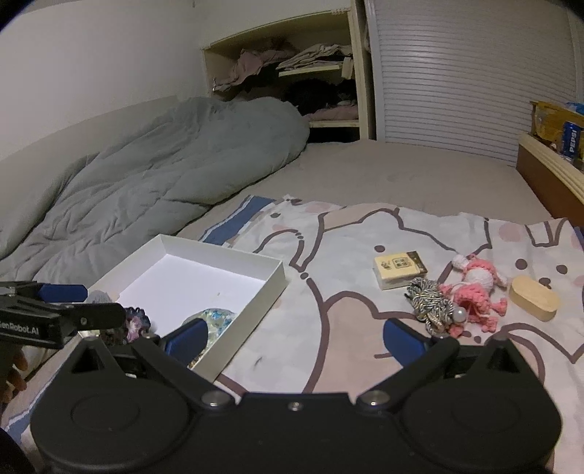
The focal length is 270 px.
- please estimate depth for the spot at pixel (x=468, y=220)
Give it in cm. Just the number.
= 46.1
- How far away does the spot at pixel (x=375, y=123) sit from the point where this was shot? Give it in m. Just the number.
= 1.038
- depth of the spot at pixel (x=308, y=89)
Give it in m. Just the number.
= 1.220
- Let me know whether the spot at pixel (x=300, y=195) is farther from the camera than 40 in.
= No
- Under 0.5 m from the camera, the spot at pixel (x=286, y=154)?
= No
